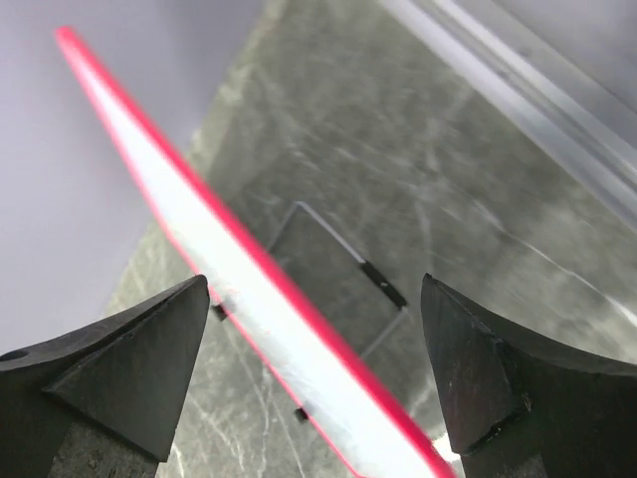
The estimated depth of the point at x=357, y=87 from the camera is 342 mm.
Along the camera's viewing axis, the point at x=406, y=148 is 325 mm out.
The point at x=390, y=236 lies at roughly 345 mm from the camera.
In this image, the depth of the point at x=301, y=219 is roughly 398 mm.
The segment joining the point at x=608, y=108 and the point at x=301, y=219 has a length of 264 mm.
